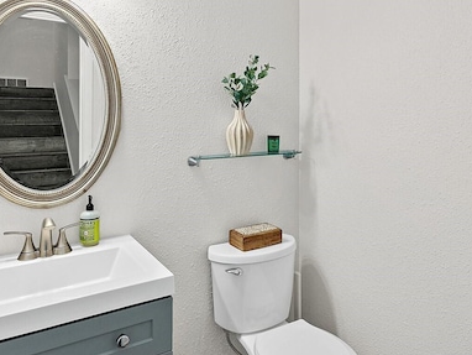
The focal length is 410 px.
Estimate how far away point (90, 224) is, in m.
1.589
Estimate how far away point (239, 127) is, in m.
1.931
